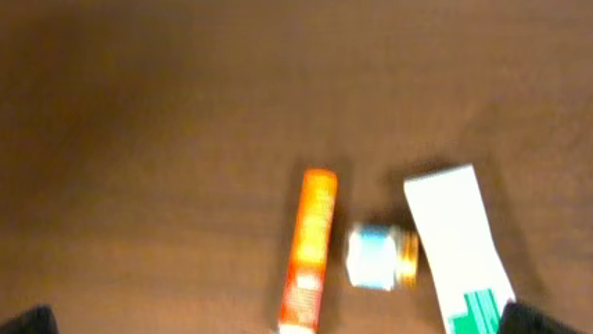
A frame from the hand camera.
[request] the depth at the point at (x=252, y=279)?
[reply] 0.384 metres
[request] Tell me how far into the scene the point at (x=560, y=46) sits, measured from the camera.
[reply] 0.371 metres
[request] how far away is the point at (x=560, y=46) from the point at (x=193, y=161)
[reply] 0.335 metres
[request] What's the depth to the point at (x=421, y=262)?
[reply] 0.352 metres
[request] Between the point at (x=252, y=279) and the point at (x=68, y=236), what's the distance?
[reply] 0.207 metres
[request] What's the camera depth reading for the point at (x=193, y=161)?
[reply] 0.435 metres
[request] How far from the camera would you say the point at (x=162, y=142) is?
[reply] 0.451 metres
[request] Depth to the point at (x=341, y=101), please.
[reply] 0.410 metres
